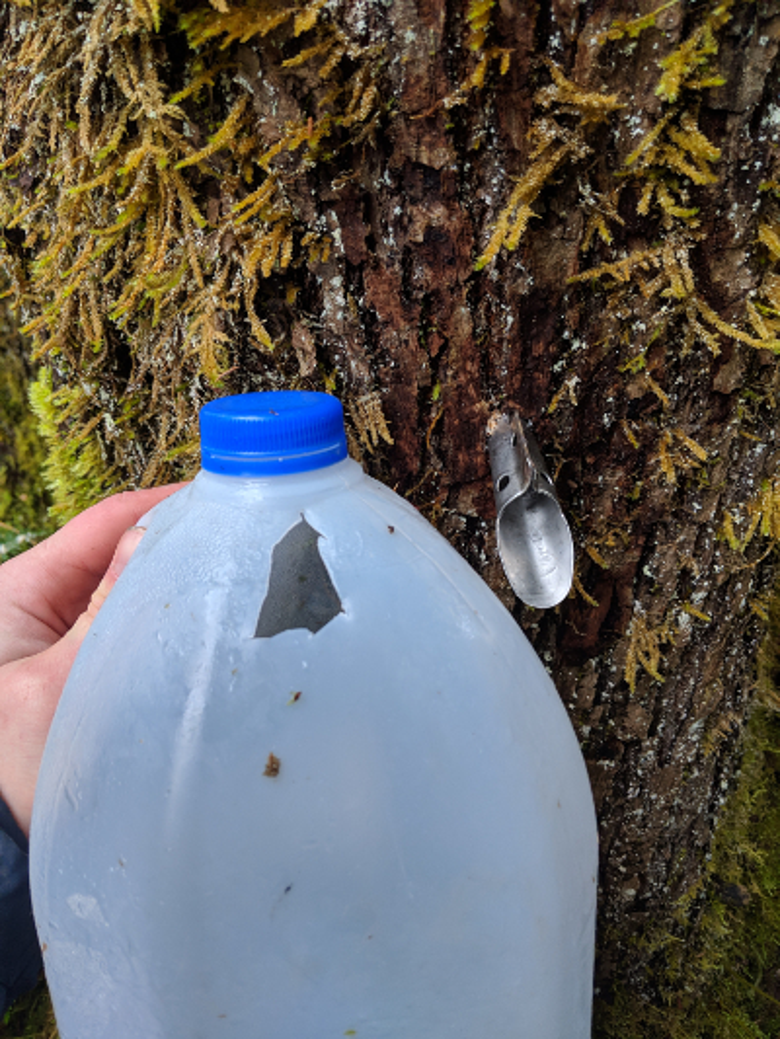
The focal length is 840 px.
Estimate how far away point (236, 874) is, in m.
0.22
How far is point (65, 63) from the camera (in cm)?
28.6
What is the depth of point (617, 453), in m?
0.30
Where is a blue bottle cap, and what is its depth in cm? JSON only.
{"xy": [272, 433], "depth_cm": 22.9}
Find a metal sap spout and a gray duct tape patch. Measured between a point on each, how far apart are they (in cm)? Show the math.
Metal sap spout: pixel (529, 515), depth ≈ 28.0 cm
Gray duct tape patch: pixel (297, 585), depth ≈ 22.7 cm
Gap across the image ≈ 7.4 cm
Depth gap = 28.0 - 22.7 = 5.3 cm
Straight-line distance = sqrt(gap across the image^2 + depth gap^2) = sqrt(7.4^2 + 5.3^2) = 9.1 cm
